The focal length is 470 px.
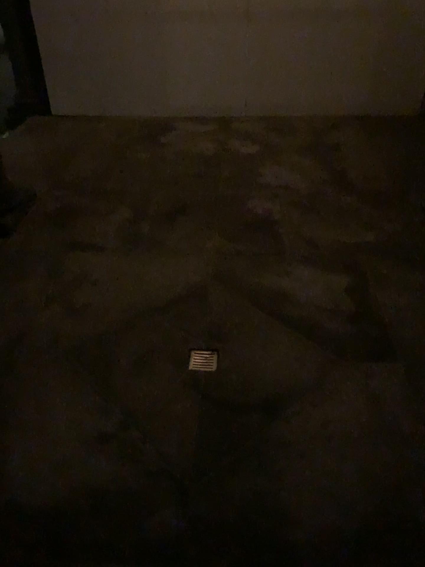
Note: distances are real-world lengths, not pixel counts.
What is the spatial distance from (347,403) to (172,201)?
2315 mm

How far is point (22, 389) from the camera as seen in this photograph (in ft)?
7.29

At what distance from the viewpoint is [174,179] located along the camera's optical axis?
4.23 m

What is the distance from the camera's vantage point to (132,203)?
3842 millimetres

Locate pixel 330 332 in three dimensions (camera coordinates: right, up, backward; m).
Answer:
(0.64, -0.30, -2.52)

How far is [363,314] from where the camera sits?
2.63 metres

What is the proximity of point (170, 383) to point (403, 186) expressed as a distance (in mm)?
2881

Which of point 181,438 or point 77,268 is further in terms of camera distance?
point 77,268

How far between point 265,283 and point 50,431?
4.91 ft

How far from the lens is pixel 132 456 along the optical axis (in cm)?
191

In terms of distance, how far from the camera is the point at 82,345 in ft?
8.10

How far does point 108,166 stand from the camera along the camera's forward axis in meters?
4.52

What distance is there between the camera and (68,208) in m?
3.79

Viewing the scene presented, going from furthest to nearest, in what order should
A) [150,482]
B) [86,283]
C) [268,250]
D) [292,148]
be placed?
[292,148] > [268,250] > [86,283] > [150,482]

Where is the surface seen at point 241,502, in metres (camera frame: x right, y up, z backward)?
(0.11, -0.84, -1.75)

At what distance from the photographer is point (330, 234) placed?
3385 millimetres

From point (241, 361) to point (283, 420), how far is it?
0.41m

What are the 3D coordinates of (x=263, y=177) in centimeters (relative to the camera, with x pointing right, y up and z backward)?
(47, 91, -424)

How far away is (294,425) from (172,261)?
4.80 feet

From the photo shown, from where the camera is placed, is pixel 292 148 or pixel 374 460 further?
pixel 292 148

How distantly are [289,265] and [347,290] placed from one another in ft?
1.37

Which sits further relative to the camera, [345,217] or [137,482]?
[345,217]

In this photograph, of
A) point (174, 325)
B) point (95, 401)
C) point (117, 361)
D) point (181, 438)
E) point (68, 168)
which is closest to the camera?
point (181, 438)
